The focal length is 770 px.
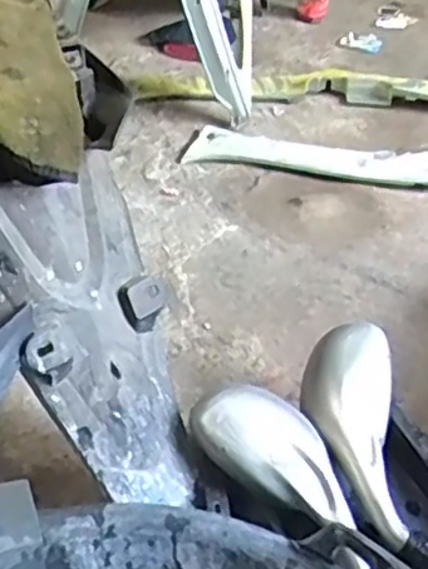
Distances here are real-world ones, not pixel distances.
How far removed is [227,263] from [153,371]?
0.39 meters

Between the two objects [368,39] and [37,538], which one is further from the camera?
[368,39]

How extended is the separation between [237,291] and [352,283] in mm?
161

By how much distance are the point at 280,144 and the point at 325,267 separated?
11.94 inches

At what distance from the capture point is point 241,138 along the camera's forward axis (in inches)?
53.04

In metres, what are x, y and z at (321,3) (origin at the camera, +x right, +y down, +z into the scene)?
(0.235, -0.612, 1.676)

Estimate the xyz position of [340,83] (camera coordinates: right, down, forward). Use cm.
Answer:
(23.7, -37.6, 143.9)

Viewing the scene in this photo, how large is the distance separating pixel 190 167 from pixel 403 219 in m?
0.36

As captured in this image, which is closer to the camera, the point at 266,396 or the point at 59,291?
the point at 59,291

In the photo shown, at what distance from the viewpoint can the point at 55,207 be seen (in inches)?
26.90

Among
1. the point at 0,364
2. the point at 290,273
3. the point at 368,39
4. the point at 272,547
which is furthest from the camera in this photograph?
the point at 368,39

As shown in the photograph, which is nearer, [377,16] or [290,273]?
[290,273]

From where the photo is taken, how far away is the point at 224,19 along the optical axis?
4.333 ft

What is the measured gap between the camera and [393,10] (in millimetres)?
1749

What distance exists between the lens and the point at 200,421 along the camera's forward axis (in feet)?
2.51

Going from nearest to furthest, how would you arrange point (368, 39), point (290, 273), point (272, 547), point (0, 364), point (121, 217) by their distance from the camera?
point (272, 547), point (0, 364), point (121, 217), point (290, 273), point (368, 39)

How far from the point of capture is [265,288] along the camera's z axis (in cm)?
107.6

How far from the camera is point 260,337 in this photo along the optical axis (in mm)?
1008

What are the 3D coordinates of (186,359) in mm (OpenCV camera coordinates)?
(-34, 92, 960)

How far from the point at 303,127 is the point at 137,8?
52.0 centimetres

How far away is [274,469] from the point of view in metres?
0.73

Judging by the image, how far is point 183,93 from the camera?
56.81 inches

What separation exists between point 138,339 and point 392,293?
1.486 feet
